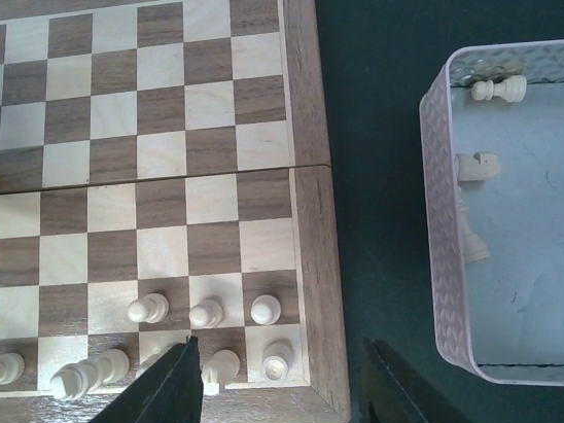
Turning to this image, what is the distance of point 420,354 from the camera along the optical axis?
0.24m

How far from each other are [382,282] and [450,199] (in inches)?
2.62

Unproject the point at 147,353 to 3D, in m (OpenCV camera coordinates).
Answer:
(-0.075, 0.080, 0.221)

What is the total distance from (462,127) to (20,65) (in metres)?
0.29

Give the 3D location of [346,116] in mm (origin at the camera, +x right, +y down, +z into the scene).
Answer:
(42, -61, 265)

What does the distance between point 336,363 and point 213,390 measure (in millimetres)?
68

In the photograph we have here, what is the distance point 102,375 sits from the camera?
0.629 ft

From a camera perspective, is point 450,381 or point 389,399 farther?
point 450,381

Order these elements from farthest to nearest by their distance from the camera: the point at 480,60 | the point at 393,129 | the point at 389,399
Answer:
1. the point at 393,129
2. the point at 480,60
3. the point at 389,399

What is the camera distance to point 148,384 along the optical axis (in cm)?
6.8

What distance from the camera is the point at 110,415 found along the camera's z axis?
0.06 m

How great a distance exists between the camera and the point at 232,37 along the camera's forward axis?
0.831 ft

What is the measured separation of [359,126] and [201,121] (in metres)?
0.10

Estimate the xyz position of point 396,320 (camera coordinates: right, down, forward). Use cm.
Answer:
(6.8, 6.5, 24.0)

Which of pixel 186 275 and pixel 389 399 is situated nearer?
pixel 389 399

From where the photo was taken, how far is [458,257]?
19.8cm

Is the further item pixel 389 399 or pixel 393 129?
pixel 393 129

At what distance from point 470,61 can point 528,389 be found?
0.19 m

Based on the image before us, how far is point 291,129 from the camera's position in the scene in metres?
0.24

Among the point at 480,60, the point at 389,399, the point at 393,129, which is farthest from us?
the point at 393,129

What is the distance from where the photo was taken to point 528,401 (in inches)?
8.97

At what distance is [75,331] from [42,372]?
0.097ft

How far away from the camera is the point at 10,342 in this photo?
22.6 cm
